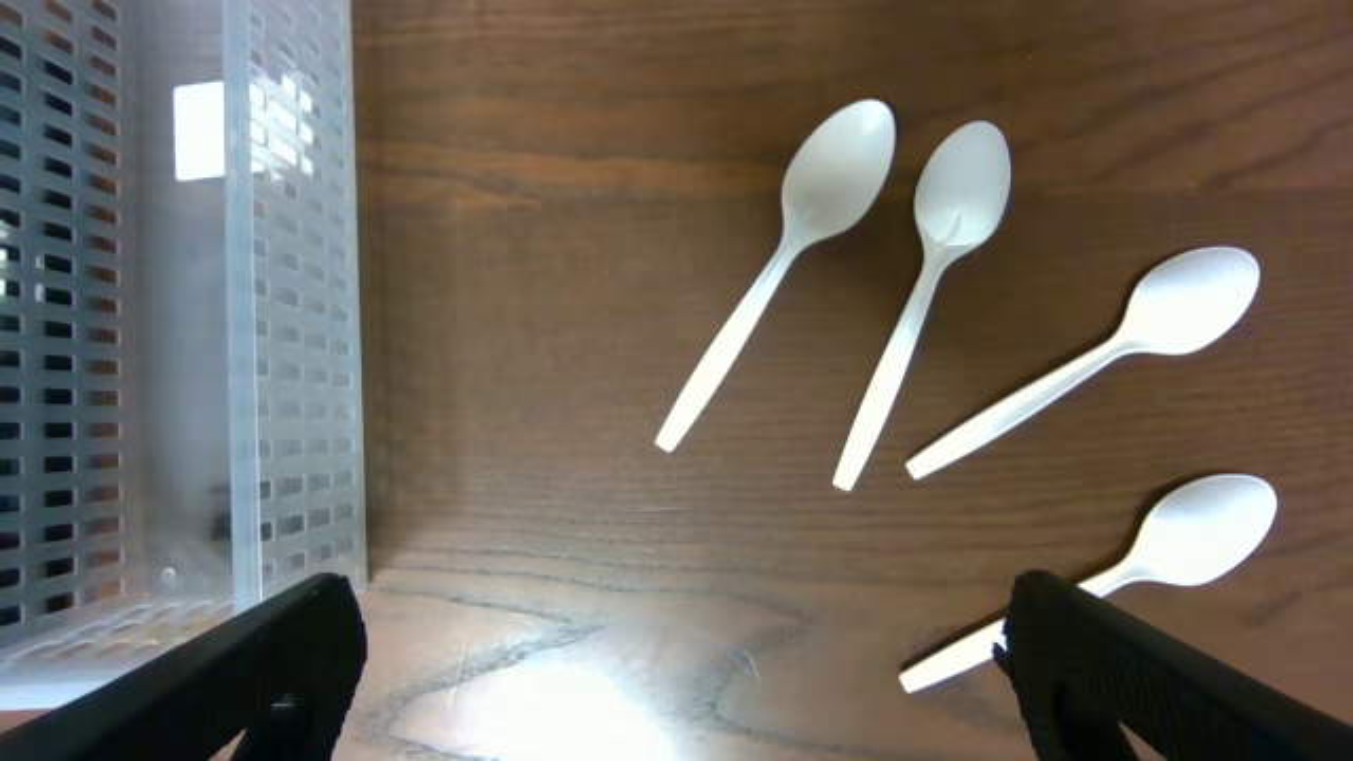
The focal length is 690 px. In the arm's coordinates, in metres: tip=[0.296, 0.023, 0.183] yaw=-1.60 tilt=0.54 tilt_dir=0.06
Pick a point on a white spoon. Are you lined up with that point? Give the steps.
White spoon: pixel (1191, 299)
Where the gripper would land: (697, 511)
Error right in the picture: about 0.204 m
Error up in the picture: about 0.087 m
Picture right, in the arm's axes = (cos(yaw), sin(yaw)) = (cos(-1.60), sin(-1.60)) = (-0.029, -1.000)
Picture up, in the arm's axes = (-sin(yaw), cos(yaw)) = (1.000, -0.029)
Move = error right * picture right + error up * picture up = 0.204 * (-0.029, -1.000) + 0.087 * (1.000, -0.029) = (0.081, -0.207) m
Target = tip + move = (0.296, 0.023) + (0.081, -0.207) = (0.377, -0.184) m
Distance to move = sqrt(0.081^2 + (-0.207)^2) = 0.222 m
Lined up (within 0.02 m)? 0.222 >= 0.02, so no
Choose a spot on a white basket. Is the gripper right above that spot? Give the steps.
White basket: pixel (180, 347)
Where the gripper would land: (697, 511)
Error right in the picture: about -0.227 m
Error up in the picture: about 0.068 m
Picture right, in the arm's axes = (cos(yaw), sin(yaw)) = (cos(-1.60), sin(-1.60)) = (-0.029, -1.000)
Picture up, in the arm's axes = (-sin(yaw), cos(yaw)) = (1.000, -0.029)
Move = error right * picture right + error up * picture up = -0.227 * (-0.029, -1.000) + 0.068 * (1.000, -0.029) = (0.075, 0.225) m
Target = tip + move = (0.296, 0.023) + (0.075, 0.225) = (0.371, 0.248) m
Distance to move = sqrt(0.075^2 + 0.225^2) = 0.237 m
Lined up (within 0.02 m)? 0.237 >= 0.02, so no
